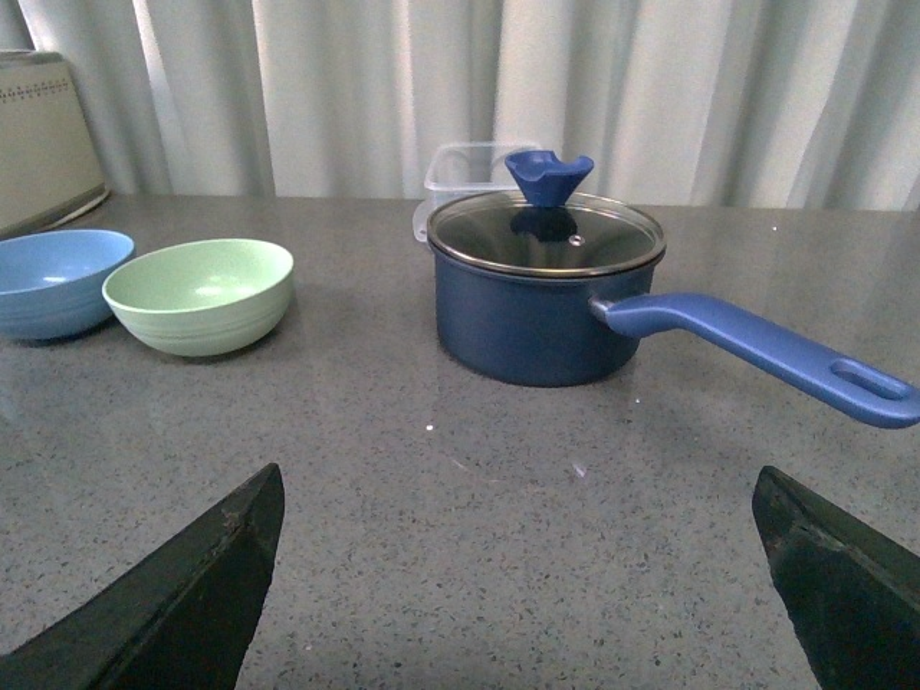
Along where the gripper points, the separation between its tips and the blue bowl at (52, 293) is 29.4 cm.
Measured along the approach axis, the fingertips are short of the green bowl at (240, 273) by 37.6 cm.
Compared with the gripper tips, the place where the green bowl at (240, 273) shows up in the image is higher.
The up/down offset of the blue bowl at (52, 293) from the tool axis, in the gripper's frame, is 9.7 cm down.
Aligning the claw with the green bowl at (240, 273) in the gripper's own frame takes 19.6 cm left and 11.5 cm down.
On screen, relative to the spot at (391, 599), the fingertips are higher.
